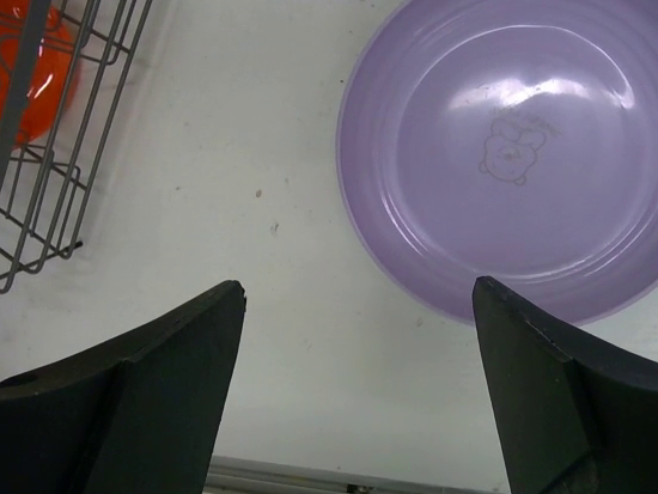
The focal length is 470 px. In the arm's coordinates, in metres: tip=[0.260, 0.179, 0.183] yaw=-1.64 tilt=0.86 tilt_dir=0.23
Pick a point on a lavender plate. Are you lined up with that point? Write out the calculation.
Lavender plate: at (537, 130)
Going straight down, the gripper lands at: (443, 244)
Gap right in the picture ≈ 0.053 m
Gap up in the picture ≈ 0.066 m
Picture right, in the arm's axes = (cos(yaw), sin(yaw)) = (cos(-1.64), sin(-1.64)) = (-0.069, -0.998)
Picture up, in the arm's axes = (-sin(yaw), cos(yaw)) = (0.998, -0.069)
Move = gap right × picture right + gap up × picture up = 0.053 × (-0.069, -0.998) + 0.066 × (0.998, -0.069) = (0.062, -0.057) m
Target = tip + move = (0.260, 0.179) + (0.062, -0.057) = (0.322, 0.122) m
Length of the move = √(0.062² + (-0.057)²) = 0.084 m
Lined up (within 0.02 m)? 0.084 ≥ 0.02, so no
